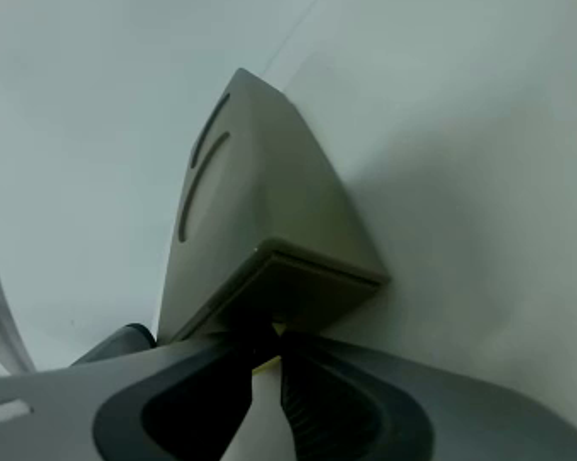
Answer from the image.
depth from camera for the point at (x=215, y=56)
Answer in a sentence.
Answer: The image puts the point at (x=215, y=56) at a depth of 382mm.
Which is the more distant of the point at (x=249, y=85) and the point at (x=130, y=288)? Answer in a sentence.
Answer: Ranking the point at (x=249, y=85) and the point at (x=130, y=288) by depth, the farther comes out as the point at (x=130, y=288).
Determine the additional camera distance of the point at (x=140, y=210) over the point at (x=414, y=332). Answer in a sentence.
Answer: Along the optical axis, the point at (x=140, y=210) is offset behind the point at (x=414, y=332) by 502mm.
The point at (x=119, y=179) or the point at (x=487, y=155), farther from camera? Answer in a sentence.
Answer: Of the point at (x=119, y=179) and the point at (x=487, y=155), the one sitting further away is the point at (x=119, y=179).
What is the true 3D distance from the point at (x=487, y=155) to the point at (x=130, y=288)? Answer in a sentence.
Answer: Measured point to point, the point at (x=487, y=155) and the point at (x=130, y=288) are 1030mm apart.
